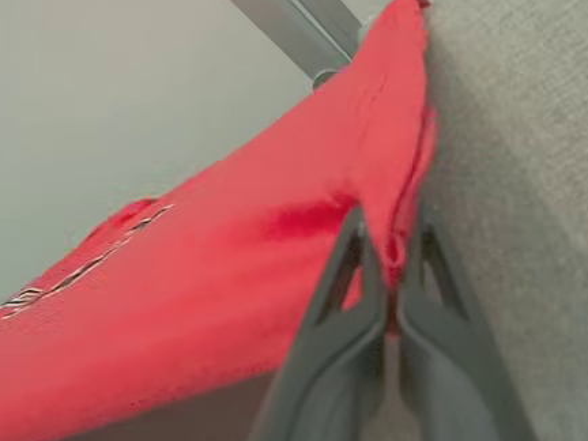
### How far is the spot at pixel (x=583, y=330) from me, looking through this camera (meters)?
0.139 m.

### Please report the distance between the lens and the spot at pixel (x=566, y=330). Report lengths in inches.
5.6 in.

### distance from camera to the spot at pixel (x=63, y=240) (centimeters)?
75.2 cm.

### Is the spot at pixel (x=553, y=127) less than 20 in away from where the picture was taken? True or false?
True.

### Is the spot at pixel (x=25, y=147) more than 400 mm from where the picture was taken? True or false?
True.

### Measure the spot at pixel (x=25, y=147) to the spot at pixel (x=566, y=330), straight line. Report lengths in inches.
24.8 in.

